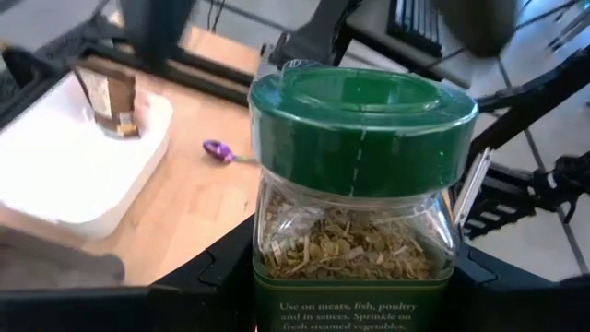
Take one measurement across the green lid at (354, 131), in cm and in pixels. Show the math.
Physical span ≈ 3.7 cm
Edges: (252, 120), (469, 145)
Apparent span = √((469 − 252)² + (145 − 120)²) = 218 px
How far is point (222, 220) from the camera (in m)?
0.429
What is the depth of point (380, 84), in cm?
6.8
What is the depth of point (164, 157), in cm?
45.6
